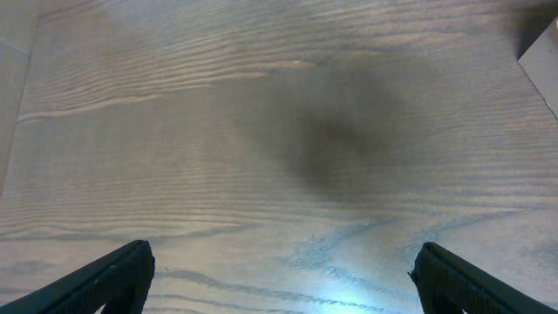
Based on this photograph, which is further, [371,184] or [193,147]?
[193,147]

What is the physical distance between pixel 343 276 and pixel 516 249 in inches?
5.97

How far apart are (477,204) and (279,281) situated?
0.672 ft

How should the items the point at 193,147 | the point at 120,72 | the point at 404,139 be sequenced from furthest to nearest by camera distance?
the point at 120,72
the point at 193,147
the point at 404,139

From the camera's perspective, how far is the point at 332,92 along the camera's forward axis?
0.324 meters

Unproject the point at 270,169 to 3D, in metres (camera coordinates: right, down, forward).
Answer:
(-0.012, 0.014, 0.325)

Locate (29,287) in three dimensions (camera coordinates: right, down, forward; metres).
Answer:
(-0.350, 0.181, 0.390)

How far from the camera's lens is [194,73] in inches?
15.33

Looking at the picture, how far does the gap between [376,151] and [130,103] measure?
1.144ft

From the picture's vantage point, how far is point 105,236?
0.371m

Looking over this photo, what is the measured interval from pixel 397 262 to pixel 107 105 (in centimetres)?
44.2

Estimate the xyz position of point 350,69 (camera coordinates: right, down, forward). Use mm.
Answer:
(80, -101, 324)

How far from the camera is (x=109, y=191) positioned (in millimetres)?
387

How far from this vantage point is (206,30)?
40.2cm

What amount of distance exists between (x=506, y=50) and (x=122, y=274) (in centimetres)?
36.5

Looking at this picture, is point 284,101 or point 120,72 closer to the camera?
point 284,101

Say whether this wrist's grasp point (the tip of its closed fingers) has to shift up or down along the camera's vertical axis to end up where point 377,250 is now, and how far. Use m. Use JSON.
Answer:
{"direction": "down", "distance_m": 0.057}

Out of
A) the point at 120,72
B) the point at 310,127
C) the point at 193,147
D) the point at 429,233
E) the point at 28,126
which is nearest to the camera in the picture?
the point at 429,233

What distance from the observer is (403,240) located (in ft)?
0.885

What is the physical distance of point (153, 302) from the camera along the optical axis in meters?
0.331

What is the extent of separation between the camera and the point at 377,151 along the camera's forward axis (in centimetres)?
29.5

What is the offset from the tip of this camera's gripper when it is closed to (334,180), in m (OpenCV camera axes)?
(0.057, -0.009, 0.206)

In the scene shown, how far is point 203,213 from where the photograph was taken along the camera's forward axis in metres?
0.338

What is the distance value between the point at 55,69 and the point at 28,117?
3.66 inches

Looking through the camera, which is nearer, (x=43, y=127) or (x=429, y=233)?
(x=429, y=233)

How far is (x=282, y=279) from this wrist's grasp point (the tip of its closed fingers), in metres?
0.220

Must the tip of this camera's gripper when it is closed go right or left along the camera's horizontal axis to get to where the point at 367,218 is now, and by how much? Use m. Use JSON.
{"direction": "right", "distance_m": 0.087}
